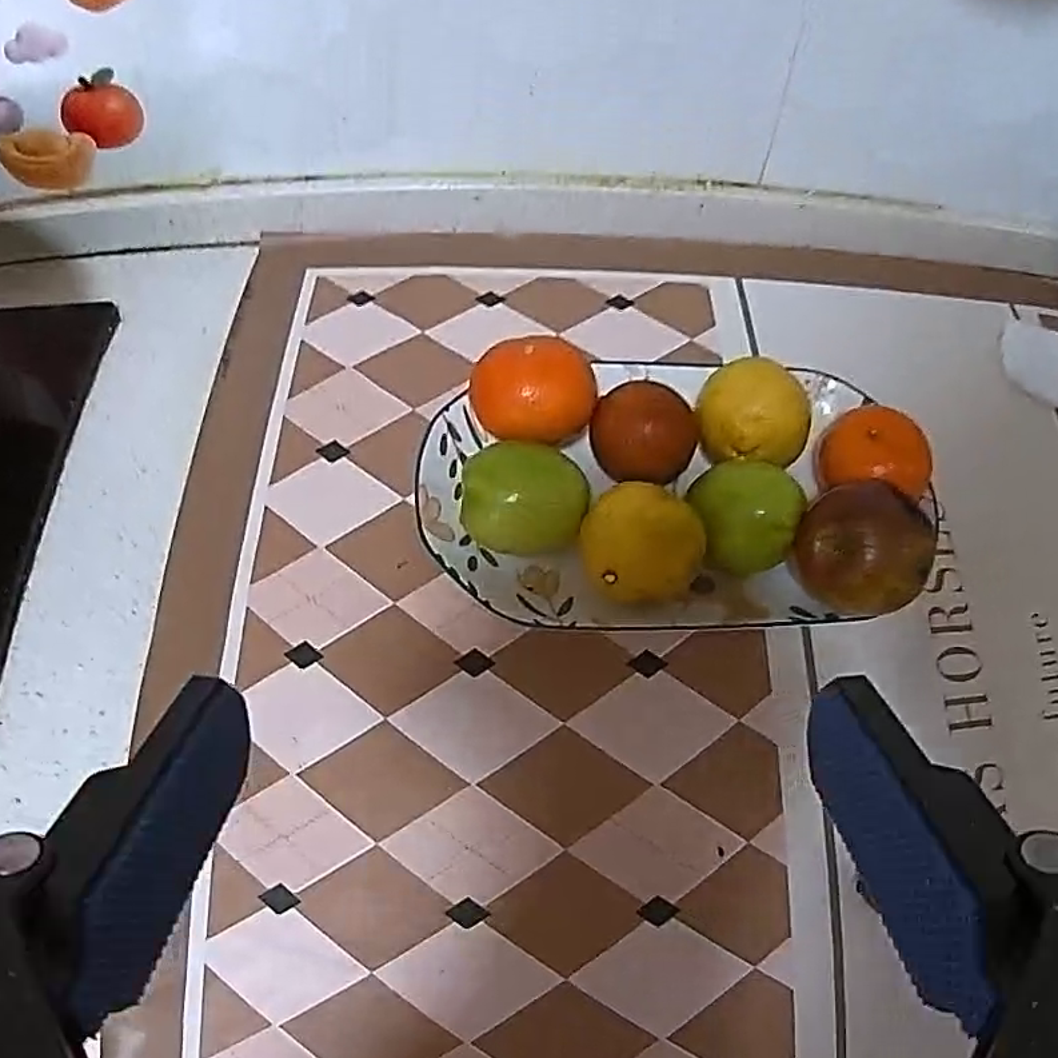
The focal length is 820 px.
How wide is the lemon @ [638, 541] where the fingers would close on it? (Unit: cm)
5.6 cm.
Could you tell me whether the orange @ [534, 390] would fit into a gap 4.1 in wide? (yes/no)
Yes.
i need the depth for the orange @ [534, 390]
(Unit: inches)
15.7 in.
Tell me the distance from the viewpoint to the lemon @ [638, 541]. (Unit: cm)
35.8 cm.
